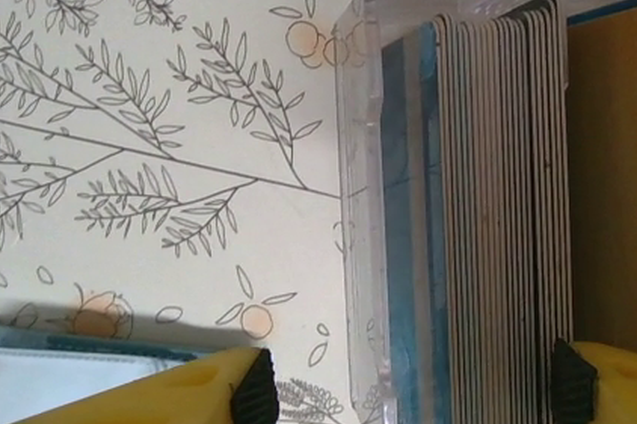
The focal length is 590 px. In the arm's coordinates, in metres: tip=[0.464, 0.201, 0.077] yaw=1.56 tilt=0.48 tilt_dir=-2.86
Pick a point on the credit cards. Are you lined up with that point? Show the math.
Credit cards: pixel (501, 237)
Spot straight below the gripper: (445, 288)
Offset right in the picture ≈ 0.014 m
Offset up in the picture ≈ 0.021 m
Picture right, in the arm's axes = (cos(yaw), sin(yaw)) = (cos(1.56), sin(1.56)) = (0.011, 1.000)
Picture up, in the arm's axes = (-sin(yaw), cos(yaw)) = (-1.000, 0.011)
Move = offset right × picture right + offset up × picture up = 0.014 × (0.011, 1.000) + 0.021 × (-1.000, 0.011) = (-0.021, 0.014) m
Goal = tip + move = (0.464, 0.201) + (-0.021, 0.014) = (0.443, 0.215) m
Length of the move = √((-0.021)² + 0.014²) = 0.025 m
Lined up (within 0.02 m)? 0.025 ≥ 0.02, so no
